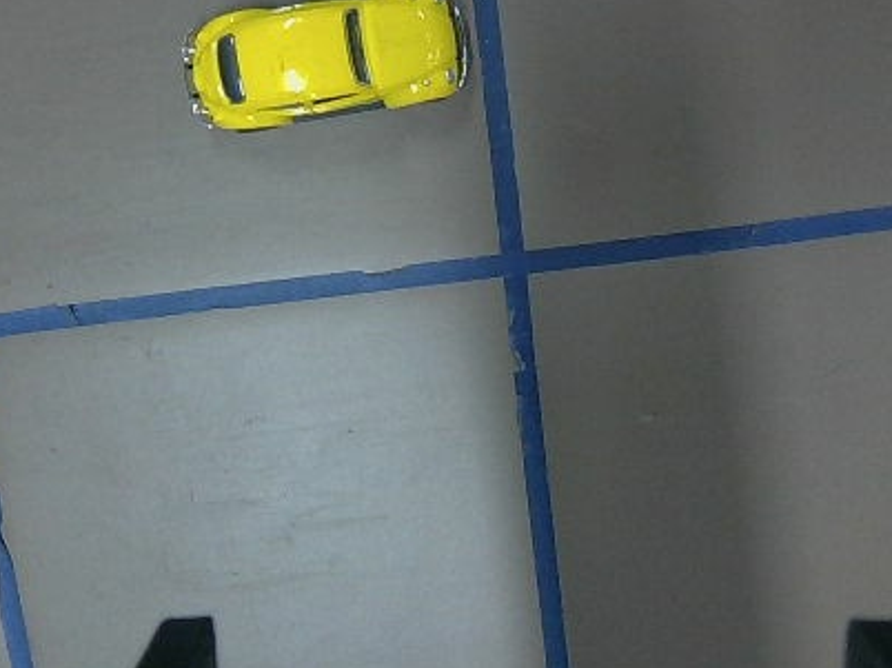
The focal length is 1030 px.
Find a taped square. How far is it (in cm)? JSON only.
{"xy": [260, 515], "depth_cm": 45.7}
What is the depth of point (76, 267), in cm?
44.3
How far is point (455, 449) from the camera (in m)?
0.451
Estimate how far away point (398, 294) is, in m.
0.442
